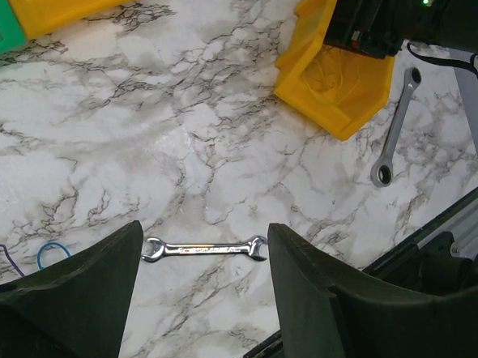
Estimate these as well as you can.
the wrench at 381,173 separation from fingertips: 42 cm
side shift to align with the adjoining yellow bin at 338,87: right by 17 cm
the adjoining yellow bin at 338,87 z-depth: 44 cm
